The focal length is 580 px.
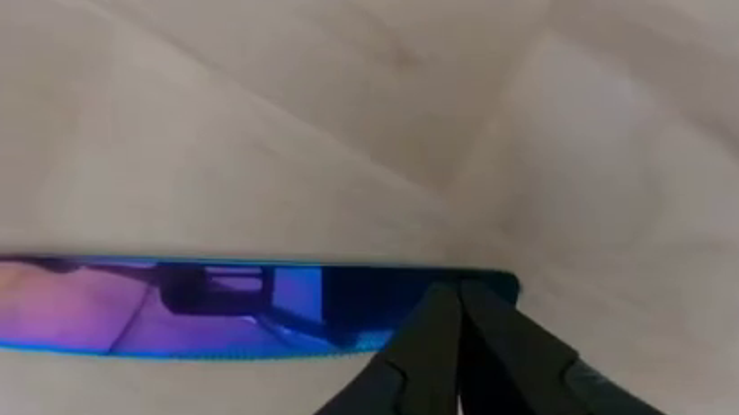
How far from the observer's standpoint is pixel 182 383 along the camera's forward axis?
112 millimetres

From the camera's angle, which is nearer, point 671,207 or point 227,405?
point 671,207

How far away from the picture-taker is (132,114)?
98mm

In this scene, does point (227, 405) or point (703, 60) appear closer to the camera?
point (703, 60)

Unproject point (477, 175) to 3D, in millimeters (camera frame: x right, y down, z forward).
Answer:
(18, -5, 95)

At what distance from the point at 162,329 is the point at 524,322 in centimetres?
6.6

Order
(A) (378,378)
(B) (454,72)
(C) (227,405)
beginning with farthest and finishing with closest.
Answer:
(C) (227,405)
(B) (454,72)
(A) (378,378)

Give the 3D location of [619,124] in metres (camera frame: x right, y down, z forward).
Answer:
(0.040, -0.013, 0.090)

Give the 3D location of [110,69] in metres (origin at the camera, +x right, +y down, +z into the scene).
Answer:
(-0.042, -0.022, 0.096)

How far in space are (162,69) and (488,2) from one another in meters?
0.053

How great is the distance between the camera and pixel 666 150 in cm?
9.0

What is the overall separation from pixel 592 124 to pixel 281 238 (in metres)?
0.055

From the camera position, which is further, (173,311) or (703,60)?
(173,311)

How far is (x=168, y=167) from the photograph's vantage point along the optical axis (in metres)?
0.100

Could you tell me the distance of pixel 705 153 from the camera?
0.293 feet

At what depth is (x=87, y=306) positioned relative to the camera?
0.111m

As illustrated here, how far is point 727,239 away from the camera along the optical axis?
0.093 meters

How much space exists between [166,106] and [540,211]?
0.064 m

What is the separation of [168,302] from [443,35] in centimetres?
6.8

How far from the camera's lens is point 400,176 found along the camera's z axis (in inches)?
3.79

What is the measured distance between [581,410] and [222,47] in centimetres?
7.4

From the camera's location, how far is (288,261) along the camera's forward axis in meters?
0.103

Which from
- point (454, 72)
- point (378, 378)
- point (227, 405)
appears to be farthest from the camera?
point (227, 405)
